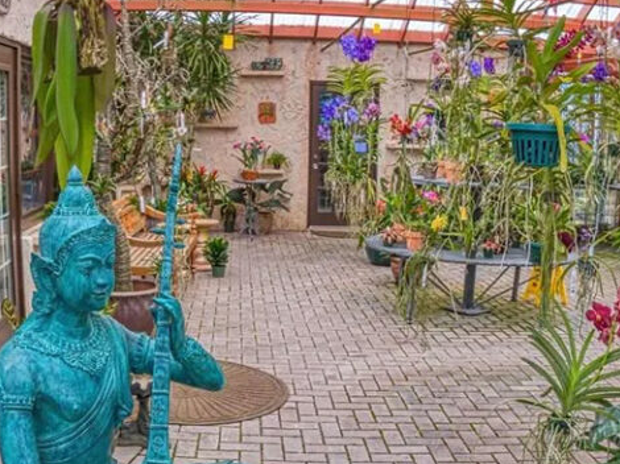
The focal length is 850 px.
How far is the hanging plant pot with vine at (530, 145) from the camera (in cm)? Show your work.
Edge pixels: (511, 145), (559, 145)
Physical size ≈ 20.6 cm
Size in the image = 559 - 511 = 48 px
Distance = focal length * physical size / size in the image = 850 * 20.6 / 48 = 364.8 cm
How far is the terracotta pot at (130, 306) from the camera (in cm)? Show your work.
Edge pixels: (135, 278), (135, 332)
Physical size ≈ 35.0 cm
Size in the image = 332 - 278 = 54 px
Distance = focal length * physical size / size in the image = 850 * 35.0 / 54 = 550.9 cm
